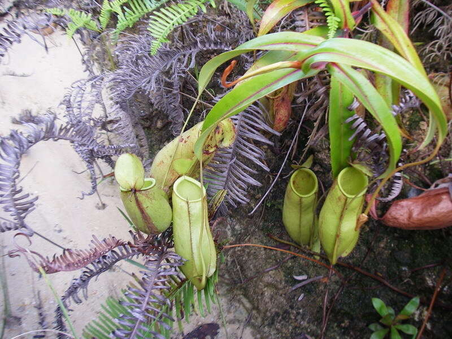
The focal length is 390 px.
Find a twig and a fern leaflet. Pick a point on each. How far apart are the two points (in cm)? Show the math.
Twig: at (286, 251), depth ~ 43.1 cm
Fern leaflet: at (75, 20), depth ~ 39.7 cm
Difference in the image plane ~ 32.8 cm
Depth difference = 43.1 - 39.7 = 3.4 cm
Straight-line distance = sqrt(difference in the image plane**2 + depth difference**2) = sqrt(32.8**2 + 3.4**2) = 33.0 cm
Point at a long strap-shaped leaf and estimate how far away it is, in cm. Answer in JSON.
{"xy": [260, 45], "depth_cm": 29.5}
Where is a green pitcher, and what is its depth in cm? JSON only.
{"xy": [192, 230], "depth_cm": 34.0}
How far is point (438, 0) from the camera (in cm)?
37.0
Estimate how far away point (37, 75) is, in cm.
46.8
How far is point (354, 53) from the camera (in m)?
0.25
